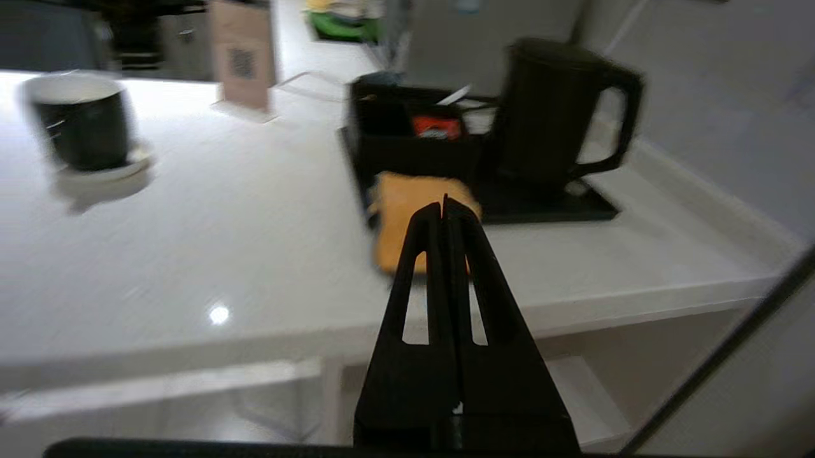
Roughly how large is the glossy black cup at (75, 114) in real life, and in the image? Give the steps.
Actual size ≈ 11.4 cm
Edges: (71, 71), (82, 170)
Apparent size = √((82 − 71)² + (170 − 71)²) = 100 px
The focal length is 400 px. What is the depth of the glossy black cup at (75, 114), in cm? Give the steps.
Depth = focal length × actual size / apparent size = 400 × 11.4 / 100 = 45.6 cm
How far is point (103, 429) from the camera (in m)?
1.06
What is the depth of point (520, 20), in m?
0.73
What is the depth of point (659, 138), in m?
0.68
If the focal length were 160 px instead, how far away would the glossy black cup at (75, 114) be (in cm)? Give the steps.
Depth = focal length × actual size / apparent size = 160 × 11.4 / 100 = 18.2 cm
